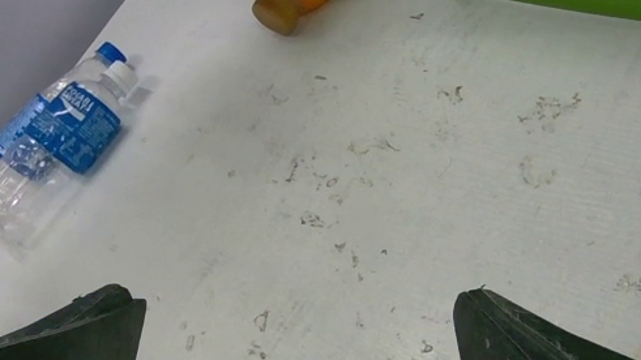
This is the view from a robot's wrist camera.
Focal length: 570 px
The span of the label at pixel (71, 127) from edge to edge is 67 mm.
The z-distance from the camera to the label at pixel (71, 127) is 543 mm.
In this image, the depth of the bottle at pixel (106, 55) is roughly 610 mm.
